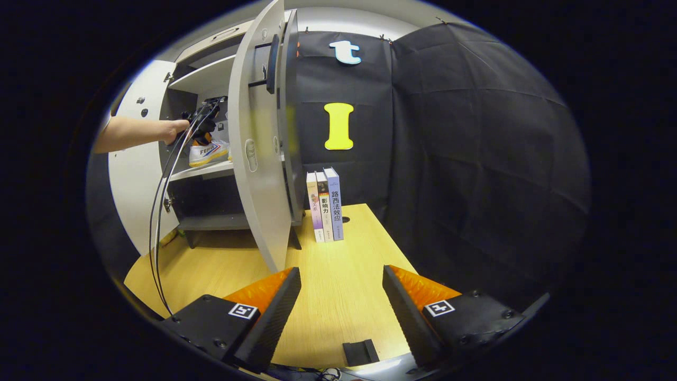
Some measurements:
The distance from the camera to the spot at (x=230, y=217) is 49.7 centimetres.
Measured from the camera, the spot at (x=453, y=226) is 65.2 centimetres away.
The camera is separated from the spot at (x=305, y=92) by 72.9 centimetres.
The estimated depth of the spot at (x=332, y=267) from the camera is 45.0 centimetres.
The segment joining the spot at (x=367, y=221) and the spot at (x=257, y=304) has a length of 66.0 centimetres.
